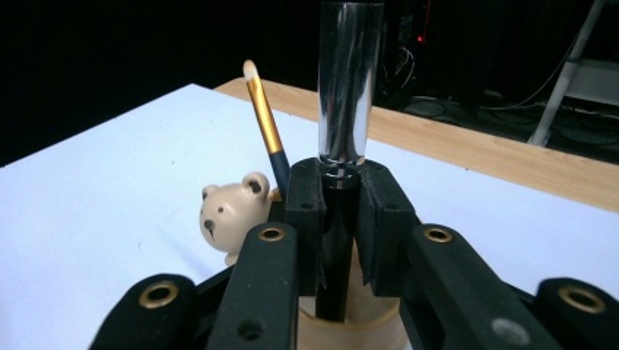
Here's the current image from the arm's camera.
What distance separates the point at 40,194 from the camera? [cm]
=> 29.1 centimetres.
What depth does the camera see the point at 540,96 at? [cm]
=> 147.4 centimetres.
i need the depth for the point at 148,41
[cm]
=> 92.3 centimetres.
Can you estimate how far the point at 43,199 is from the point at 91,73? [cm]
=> 68.5 centimetres.
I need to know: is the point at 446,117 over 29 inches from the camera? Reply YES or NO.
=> YES.
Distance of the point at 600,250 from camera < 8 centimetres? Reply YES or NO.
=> NO.
